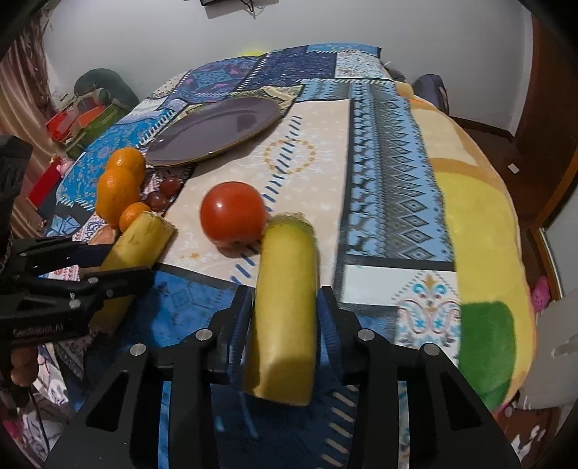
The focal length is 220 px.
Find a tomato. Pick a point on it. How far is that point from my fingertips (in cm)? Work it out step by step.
Where the fingertips would meet: pixel (284, 300), depth ≈ 12.9 cm
Tomato: pixel (233, 215), depth ≈ 13.9 cm
Ahead = object depth - fingertip depth = 13.9 - 12.9 = 1.0 cm
Right of the fingertips ≈ -3.2 cm
Down from the fingertips ≈ -5.2 cm
Distance = √(ahead² + right² + down²) = √(1.0² + (-3.2)² + (-5.2)²) = 6.2 cm
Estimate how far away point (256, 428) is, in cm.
8.9
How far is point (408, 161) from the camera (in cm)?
18.6
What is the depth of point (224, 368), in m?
0.064
